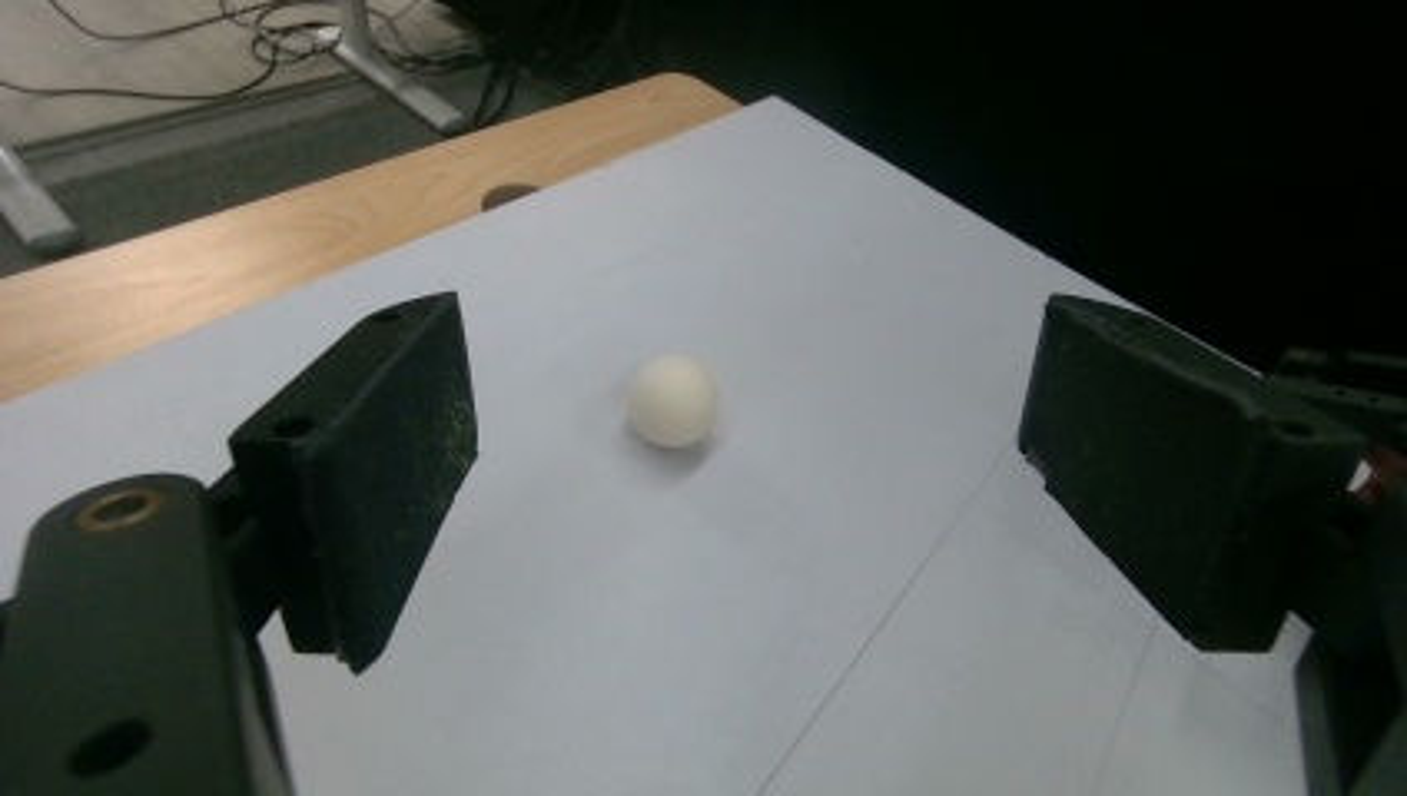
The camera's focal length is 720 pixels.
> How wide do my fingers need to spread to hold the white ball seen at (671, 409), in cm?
3.8 cm
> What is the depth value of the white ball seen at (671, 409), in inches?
11.8 in
